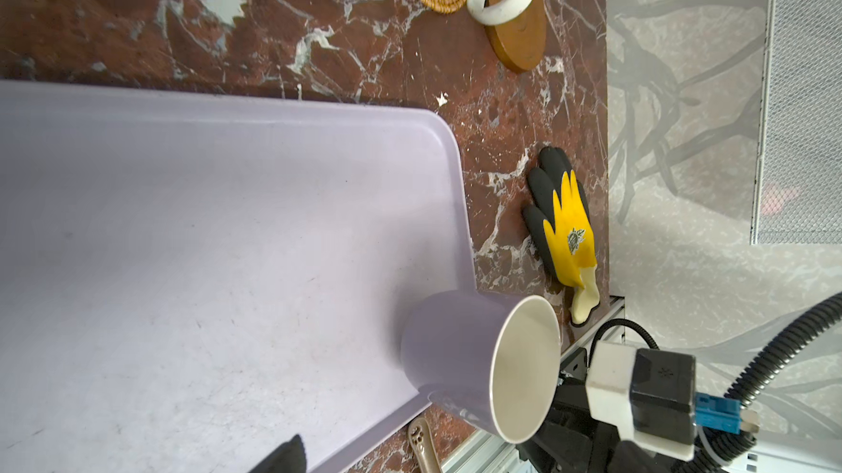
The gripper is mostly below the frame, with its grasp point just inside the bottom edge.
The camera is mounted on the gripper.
the lavender cup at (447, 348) approach depth from fingertips (centimeters):
10.6
lateral correction for the lavender cup (centimeters; positive means right):
-0.4
